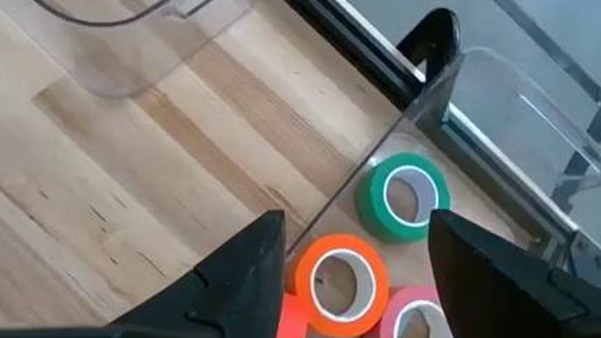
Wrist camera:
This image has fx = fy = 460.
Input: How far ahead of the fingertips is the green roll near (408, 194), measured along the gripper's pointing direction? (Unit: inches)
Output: Something like 7.6 in.
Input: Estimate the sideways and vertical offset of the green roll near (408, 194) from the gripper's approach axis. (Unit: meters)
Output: Go 0.051 m to the right and 0.087 m down.
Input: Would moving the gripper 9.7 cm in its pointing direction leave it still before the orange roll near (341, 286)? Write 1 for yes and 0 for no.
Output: 1
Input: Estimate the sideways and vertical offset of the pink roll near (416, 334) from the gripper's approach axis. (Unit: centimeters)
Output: To center the pink roll near (416, 334) on the tool axis, the gripper moves 5.3 cm to the right and 16.4 cm down.
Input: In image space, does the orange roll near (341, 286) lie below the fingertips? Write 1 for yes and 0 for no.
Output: 1.
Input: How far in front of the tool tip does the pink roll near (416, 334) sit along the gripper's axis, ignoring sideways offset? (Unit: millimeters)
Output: Something like 141 mm.
